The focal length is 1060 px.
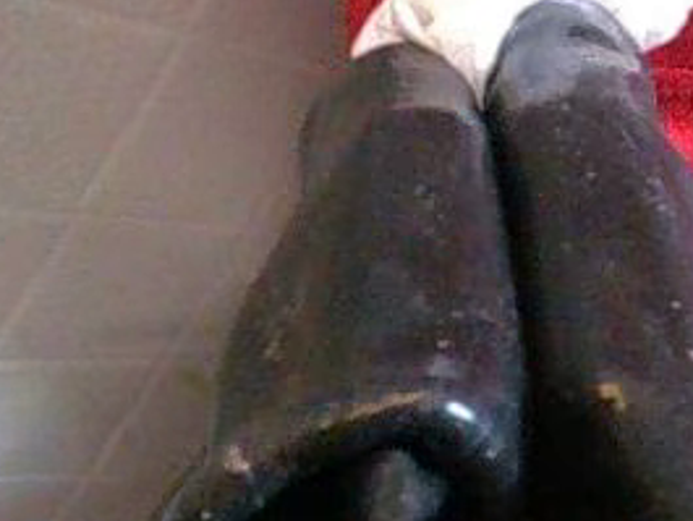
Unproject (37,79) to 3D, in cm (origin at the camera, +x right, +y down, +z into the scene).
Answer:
(-11.0, -6.5, 38.4)

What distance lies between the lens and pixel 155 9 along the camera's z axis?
1.247 feet

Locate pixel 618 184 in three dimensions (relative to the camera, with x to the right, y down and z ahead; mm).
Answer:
(17, -5, 64)

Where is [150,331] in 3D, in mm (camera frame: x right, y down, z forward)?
(-96, 34, 526)

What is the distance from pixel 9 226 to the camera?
1.425 feet

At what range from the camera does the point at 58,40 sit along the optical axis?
1.230 feet

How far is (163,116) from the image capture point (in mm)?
421

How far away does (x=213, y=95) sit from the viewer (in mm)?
423

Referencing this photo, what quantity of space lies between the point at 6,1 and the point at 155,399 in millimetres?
273

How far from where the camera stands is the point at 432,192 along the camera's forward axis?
0.208 ft

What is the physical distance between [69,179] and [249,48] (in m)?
0.089

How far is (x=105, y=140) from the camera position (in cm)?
41.8

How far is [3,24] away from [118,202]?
0.105 meters

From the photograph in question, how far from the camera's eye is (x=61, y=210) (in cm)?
43.8

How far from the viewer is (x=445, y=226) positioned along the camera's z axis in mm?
63
